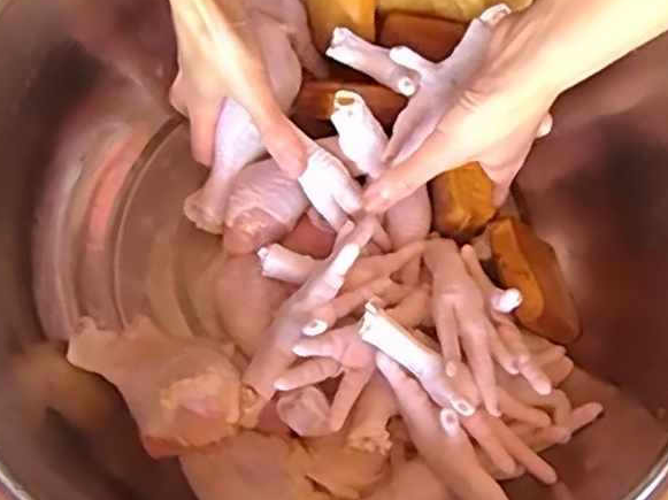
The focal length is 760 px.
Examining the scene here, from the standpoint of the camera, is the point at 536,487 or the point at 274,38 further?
the point at 274,38

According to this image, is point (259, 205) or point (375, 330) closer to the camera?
point (375, 330)

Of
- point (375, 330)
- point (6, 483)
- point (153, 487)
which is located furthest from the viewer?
point (153, 487)

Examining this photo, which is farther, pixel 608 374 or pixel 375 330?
pixel 608 374

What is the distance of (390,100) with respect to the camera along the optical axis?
18.56 inches

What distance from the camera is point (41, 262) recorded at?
467mm

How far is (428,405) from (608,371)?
0.128 m

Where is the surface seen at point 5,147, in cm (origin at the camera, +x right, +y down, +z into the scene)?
(-20.2, -6.3, 45.8)

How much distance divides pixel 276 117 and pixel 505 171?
0.138 m

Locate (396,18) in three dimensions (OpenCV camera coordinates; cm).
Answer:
(4.0, -15.0, 50.1)

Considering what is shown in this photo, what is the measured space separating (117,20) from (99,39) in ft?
0.060

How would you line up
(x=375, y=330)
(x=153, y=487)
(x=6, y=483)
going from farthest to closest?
(x=153, y=487) → (x=375, y=330) → (x=6, y=483)

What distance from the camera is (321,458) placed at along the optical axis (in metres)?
0.425

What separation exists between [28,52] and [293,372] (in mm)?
247

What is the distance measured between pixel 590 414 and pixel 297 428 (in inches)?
6.60

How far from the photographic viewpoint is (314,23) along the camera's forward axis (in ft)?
1.700

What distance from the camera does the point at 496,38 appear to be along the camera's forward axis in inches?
16.06

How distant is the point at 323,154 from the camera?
44.9 cm

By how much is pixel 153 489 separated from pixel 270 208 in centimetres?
18.7

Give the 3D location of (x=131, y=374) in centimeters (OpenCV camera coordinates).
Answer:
(-12.0, 7.4, 44.0)

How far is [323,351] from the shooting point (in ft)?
1.363

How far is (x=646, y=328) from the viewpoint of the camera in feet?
1.550

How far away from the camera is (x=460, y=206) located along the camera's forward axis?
1.489 ft
